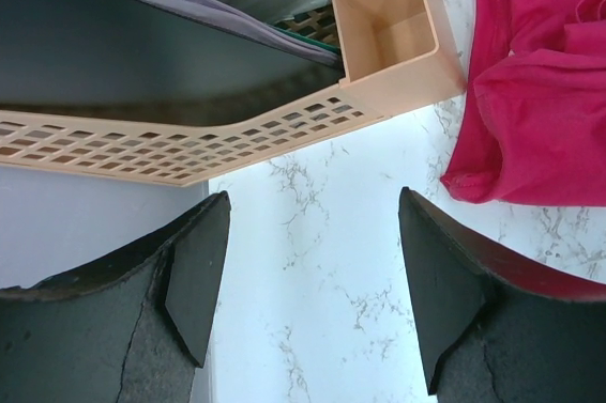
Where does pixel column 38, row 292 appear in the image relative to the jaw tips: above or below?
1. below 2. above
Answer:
1. below
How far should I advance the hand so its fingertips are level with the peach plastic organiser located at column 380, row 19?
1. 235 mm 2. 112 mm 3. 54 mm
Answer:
1. 235 mm
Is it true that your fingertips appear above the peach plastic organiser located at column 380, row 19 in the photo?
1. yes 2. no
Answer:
2. no
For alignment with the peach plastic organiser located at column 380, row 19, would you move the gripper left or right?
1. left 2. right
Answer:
2. right
